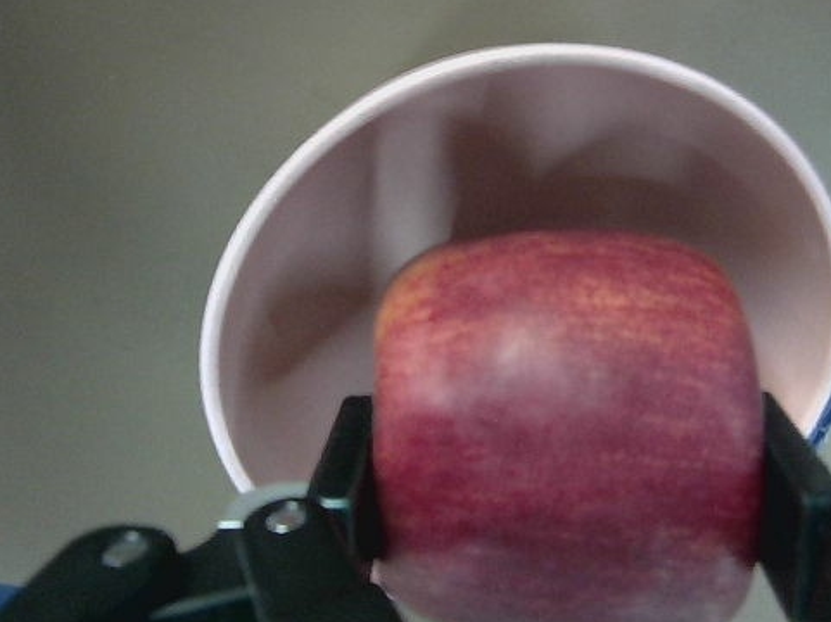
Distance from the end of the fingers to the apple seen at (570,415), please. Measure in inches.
1.4
